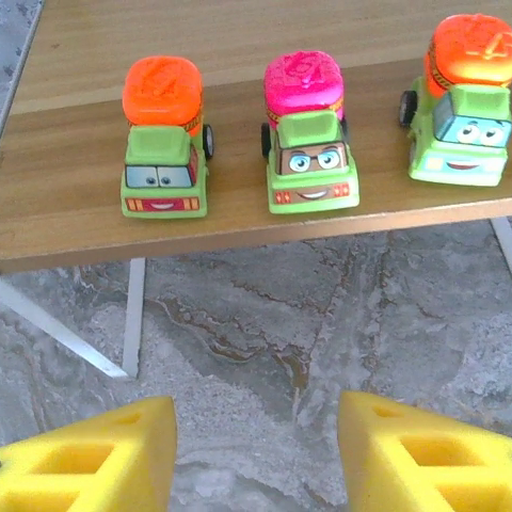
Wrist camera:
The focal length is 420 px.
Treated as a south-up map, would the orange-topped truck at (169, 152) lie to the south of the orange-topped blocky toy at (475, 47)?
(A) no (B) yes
(A)
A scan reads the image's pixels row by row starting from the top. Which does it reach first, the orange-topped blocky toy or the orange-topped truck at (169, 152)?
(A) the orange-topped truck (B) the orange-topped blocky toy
(B)
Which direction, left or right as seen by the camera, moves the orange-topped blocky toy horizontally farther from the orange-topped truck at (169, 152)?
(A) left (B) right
(B)
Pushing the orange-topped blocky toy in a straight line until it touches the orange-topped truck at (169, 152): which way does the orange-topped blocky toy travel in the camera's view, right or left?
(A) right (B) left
(B)
